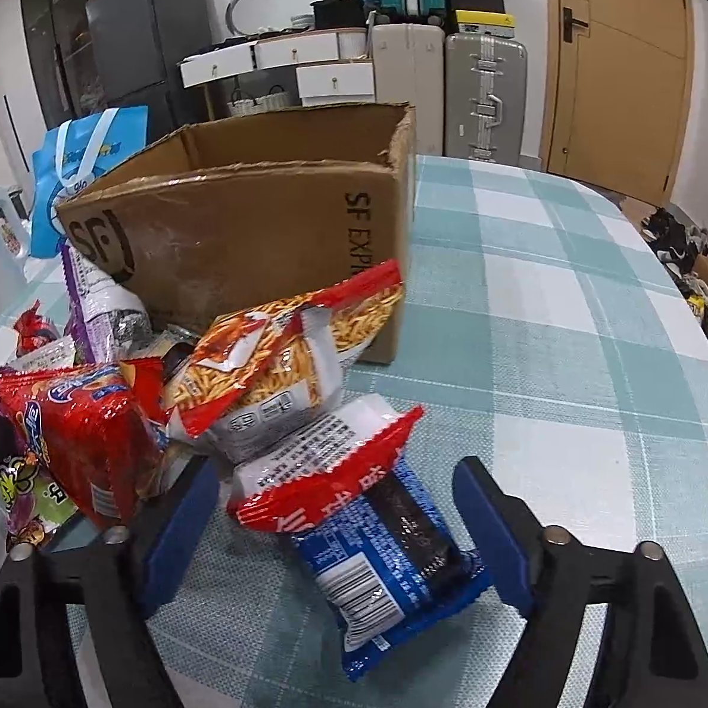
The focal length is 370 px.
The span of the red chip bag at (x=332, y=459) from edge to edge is 1.1 in.
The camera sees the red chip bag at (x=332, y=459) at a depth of 4.3 in.
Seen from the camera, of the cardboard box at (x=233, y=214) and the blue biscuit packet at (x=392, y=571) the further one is the cardboard box.
